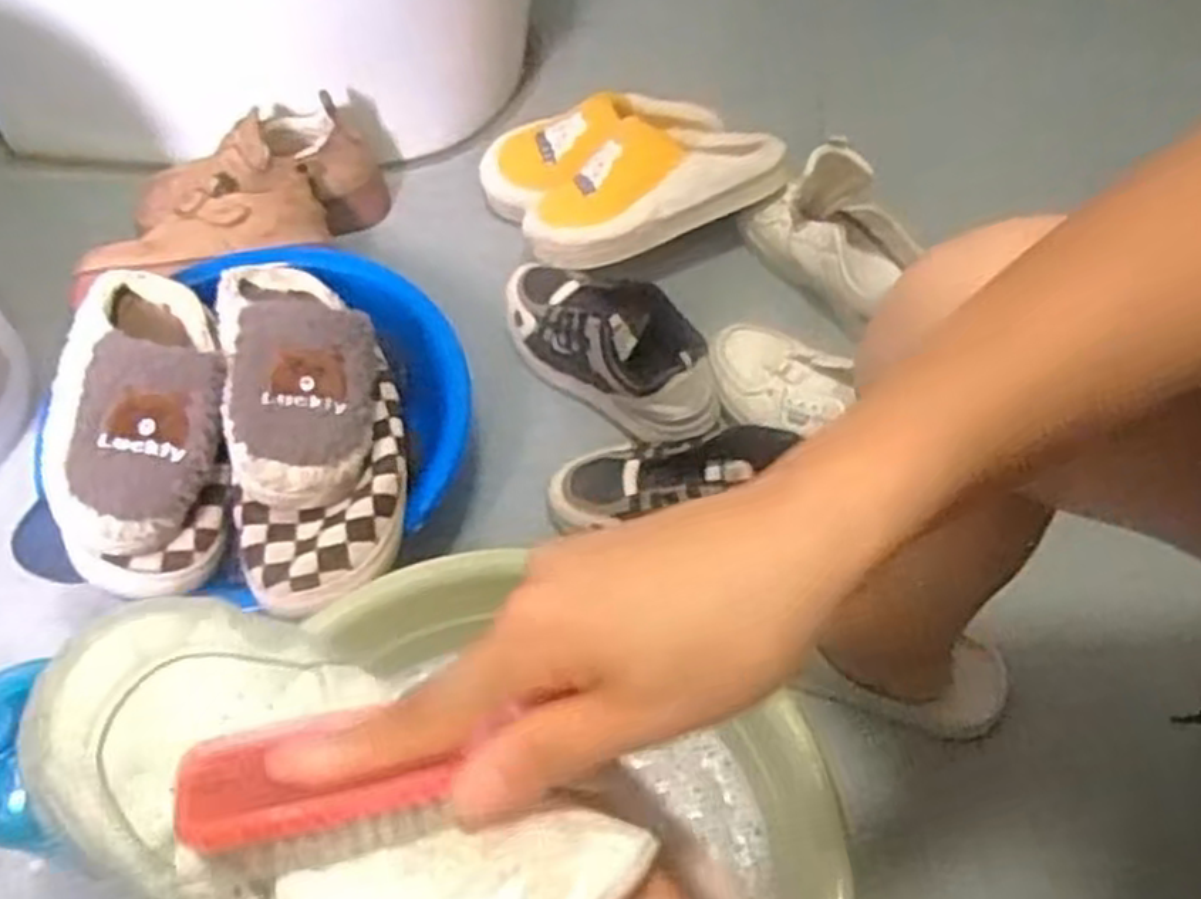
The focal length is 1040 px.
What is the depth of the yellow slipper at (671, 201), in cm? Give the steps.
Opposite edges: (526, 247), (776, 138)
Physical span across the view ≈ 25.4 cm
Span in pixels = √((776 - 526)² + (247 - 138)²) = 273 px
Distance = focal length × physical span / span in pixels = 1040 × 25.4 / 273 = 96.8 cm
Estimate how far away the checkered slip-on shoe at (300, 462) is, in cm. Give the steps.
Opposite edges: (273, 264), (313, 614)
Physical span across the view ≈ 26.5 cm
Span in pixels = √((313 - 273)² + (614 - 264)²) = 352 px
Distance = focal length × physical span / span in pixels = 1040 × 26.5 / 352 = 78.3 cm
